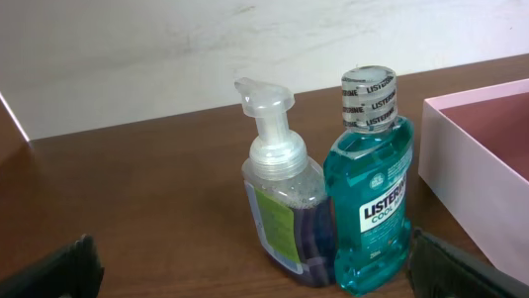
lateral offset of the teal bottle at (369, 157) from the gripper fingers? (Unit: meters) Best guess: 0.069 meters to the right.
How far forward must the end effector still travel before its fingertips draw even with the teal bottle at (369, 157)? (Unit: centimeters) Around 10.0 centimeters to go.
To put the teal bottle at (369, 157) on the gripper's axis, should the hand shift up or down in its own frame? It's down in the gripper's frame.
